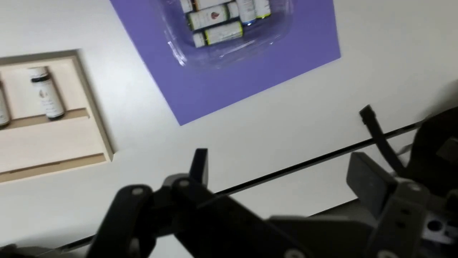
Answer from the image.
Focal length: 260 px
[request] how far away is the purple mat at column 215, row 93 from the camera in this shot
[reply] About 47.2 centimetres.
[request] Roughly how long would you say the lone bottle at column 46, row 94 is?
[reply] That's around 8.1 centimetres.
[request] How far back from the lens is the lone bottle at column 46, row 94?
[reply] 38.9 centimetres or so.
